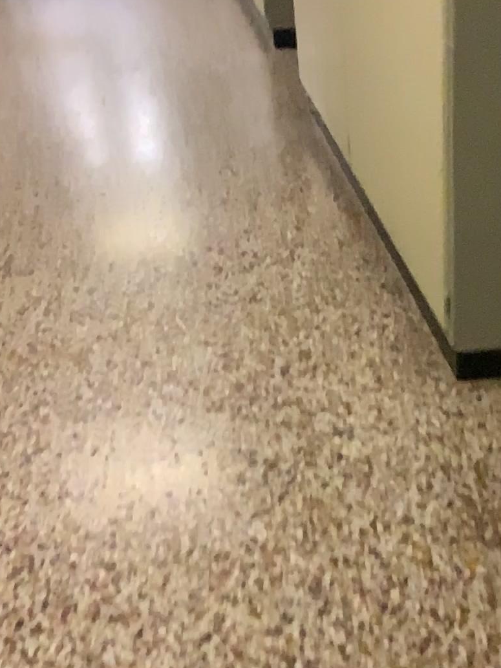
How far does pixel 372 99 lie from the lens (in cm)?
296

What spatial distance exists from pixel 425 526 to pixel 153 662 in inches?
24.2

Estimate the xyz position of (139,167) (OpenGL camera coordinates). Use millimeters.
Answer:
(-455, 685, -4297)

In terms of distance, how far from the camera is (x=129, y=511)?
2242 millimetres

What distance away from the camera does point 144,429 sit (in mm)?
2523

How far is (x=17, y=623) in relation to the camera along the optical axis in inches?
77.6

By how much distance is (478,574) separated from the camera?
1928 mm

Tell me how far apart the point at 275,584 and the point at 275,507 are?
245mm

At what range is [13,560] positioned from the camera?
2140mm

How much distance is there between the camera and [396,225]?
2.90 meters

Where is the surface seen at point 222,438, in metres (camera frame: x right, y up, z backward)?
(-0.07, -0.25, -2.45)

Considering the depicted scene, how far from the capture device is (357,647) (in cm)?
180

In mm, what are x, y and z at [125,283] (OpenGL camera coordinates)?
(-396, 157, -3292)

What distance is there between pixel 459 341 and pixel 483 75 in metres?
0.65

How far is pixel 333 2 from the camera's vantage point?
339cm
